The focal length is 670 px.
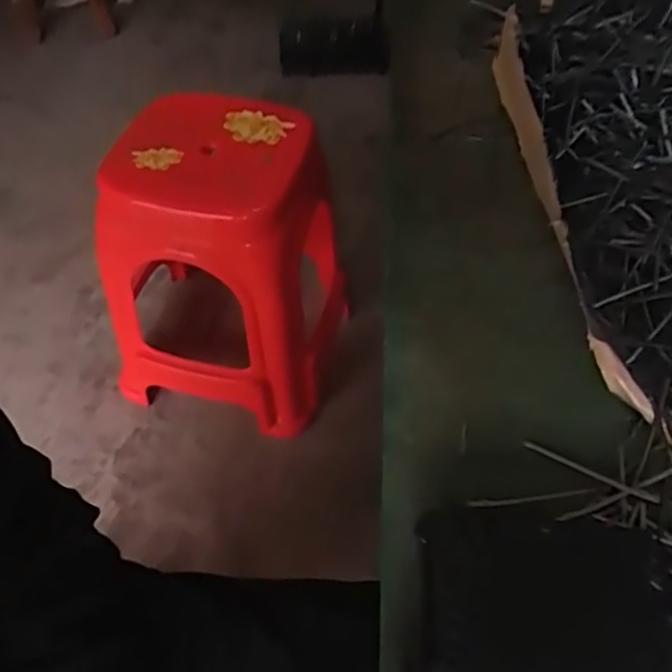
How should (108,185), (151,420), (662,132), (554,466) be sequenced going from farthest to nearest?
(151,420) > (108,185) > (662,132) > (554,466)

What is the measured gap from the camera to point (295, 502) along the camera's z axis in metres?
1.151

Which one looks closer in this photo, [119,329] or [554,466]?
[554,466]

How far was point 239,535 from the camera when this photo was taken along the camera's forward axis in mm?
1150

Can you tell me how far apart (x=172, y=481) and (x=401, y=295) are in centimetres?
72.0

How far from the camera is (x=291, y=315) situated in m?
1.113

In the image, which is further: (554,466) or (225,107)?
(225,107)

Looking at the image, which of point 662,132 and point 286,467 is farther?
point 286,467

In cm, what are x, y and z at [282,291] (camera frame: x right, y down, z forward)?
(-8.6, -7.1, 106.9)

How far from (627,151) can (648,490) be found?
319 millimetres

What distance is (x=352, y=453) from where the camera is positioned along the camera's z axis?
1.148 meters

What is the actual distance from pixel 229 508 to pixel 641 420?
0.795 metres

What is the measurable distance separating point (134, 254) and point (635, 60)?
28.36 inches

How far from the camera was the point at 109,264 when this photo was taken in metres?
1.071

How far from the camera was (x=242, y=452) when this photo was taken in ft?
3.916

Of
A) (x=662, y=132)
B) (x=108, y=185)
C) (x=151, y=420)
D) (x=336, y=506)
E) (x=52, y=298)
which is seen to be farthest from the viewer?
(x=52, y=298)

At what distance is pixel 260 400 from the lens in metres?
1.142

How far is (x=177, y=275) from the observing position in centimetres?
145.3

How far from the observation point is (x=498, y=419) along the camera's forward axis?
1.828 feet

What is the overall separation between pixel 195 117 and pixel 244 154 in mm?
94

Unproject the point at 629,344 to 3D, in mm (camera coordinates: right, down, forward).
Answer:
(246, 7, 558)

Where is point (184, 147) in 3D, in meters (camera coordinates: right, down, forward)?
(-0.234, -0.291, 1.026)

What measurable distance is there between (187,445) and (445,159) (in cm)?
67.4
